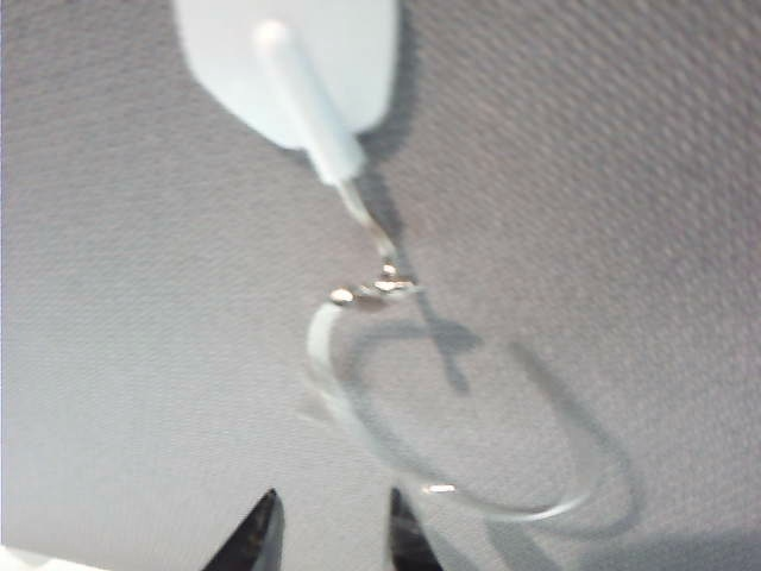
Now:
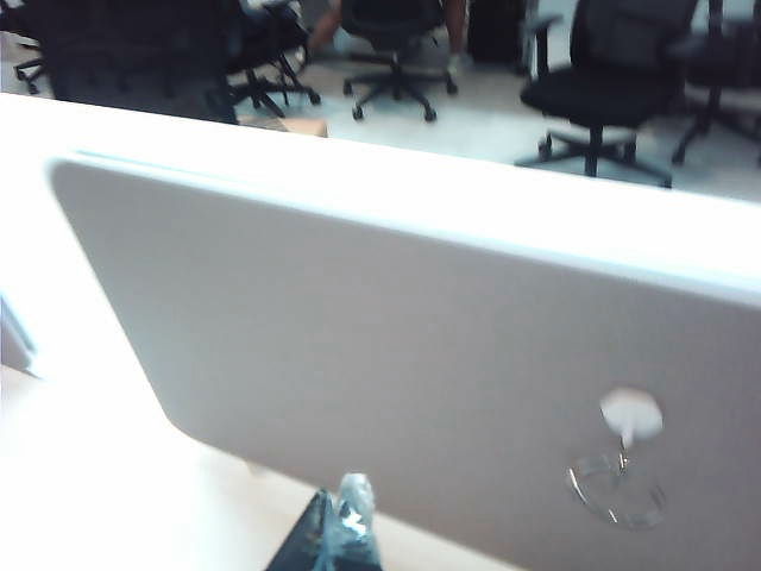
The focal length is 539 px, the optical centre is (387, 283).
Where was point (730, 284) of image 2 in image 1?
out of view
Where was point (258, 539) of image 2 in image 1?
out of view
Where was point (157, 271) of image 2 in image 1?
out of view
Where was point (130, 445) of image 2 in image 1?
out of view
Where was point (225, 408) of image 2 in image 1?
out of view
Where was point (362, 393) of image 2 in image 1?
out of view
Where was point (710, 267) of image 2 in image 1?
out of view
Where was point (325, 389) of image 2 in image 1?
out of view
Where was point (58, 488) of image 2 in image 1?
out of view
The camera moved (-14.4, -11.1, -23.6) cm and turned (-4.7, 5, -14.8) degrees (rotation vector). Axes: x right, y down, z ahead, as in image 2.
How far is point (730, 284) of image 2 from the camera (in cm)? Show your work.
Match in image 1: out of view, so can't triangulate
Depth by eye: about 24.6 cm
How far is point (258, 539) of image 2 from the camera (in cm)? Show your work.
Match in image 1: out of view, so can't triangulate
Depth by eye: about 51.9 cm
